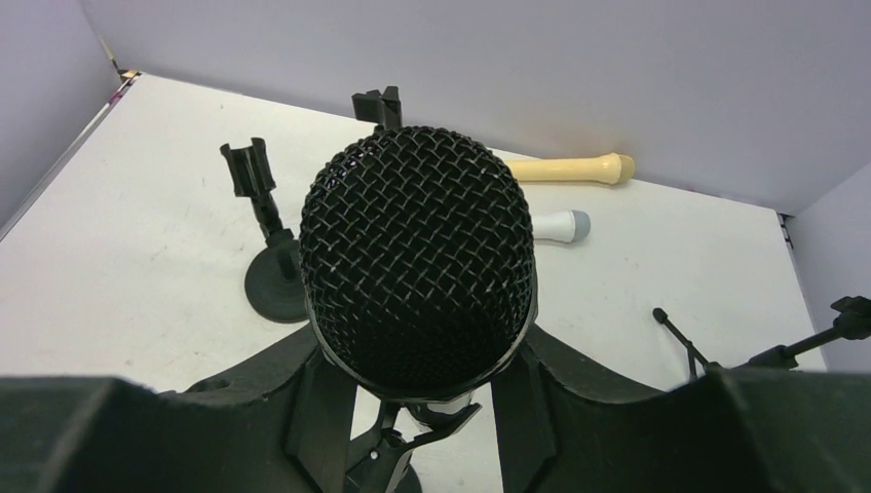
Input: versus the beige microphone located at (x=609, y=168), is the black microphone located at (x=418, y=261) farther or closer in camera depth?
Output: closer
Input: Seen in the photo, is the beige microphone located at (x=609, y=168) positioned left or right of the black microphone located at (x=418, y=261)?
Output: right
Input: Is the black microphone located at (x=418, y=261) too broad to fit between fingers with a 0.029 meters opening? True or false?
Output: true
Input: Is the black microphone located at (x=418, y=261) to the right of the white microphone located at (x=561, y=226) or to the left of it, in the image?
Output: left
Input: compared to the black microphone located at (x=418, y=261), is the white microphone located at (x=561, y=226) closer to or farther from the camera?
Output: farther
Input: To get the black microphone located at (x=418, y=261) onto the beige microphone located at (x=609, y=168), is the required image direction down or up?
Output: up
